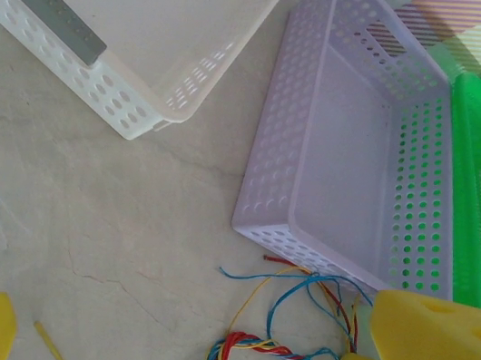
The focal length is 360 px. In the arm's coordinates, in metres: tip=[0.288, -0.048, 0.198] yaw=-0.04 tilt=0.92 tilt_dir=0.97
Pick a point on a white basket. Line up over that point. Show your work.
White basket: at (174, 19)
Spot straight below the gripper: (35, 291)
Gap right in the image: about 0.096 m
Gap up in the image: about 0.249 m
Image right, in the arm's axes = (cos(yaw), sin(yaw)) = (cos(-0.04), sin(-0.04)) = (0.999, -0.040)
Image up, in the arm's axes = (-sin(yaw), cos(yaw)) = (0.040, 0.999)
Move = gap right * image right + gap up * image up = 0.096 * (0.999, -0.040) + 0.249 * (0.040, 0.999) = (0.106, 0.245) m
Target = tip + move = (0.288, -0.048) + (0.106, 0.245) = (0.394, 0.197) m
Distance to move = sqrt(0.106^2 + 0.245^2) = 0.267 m
Lined up to begin with (within 0.02 m)? 0.267 >= 0.02, so no
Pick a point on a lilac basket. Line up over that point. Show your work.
Lilac basket: at (346, 196)
Spot straight below the gripper: (35, 291)
Gap right in the image: about 0.347 m
Gap up in the image: about 0.104 m
Image right, in the arm's axes = (cos(yaw), sin(yaw)) = (cos(-0.04), sin(-0.04)) = (0.999, -0.040)
Image up, in the arm's axes = (-sin(yaw), cos(yaw)) = (0.040, 0.999)
Move = gap right * image right + gap up * image up = 0.347 * (0.999, -0.040) + 0.104 * (0.040, 0.999) = (0.351, 0.090) m
Target = tip + move = (0.288, -0.048) + (0.351, 0.090) = (0.639, 0.042) m
Distance to move = sqrt(0.351^2 + 0.090^2) = 0.362 m
Lined up to begin with (within 0.02 m)? 0.362 >= 0.02, so no
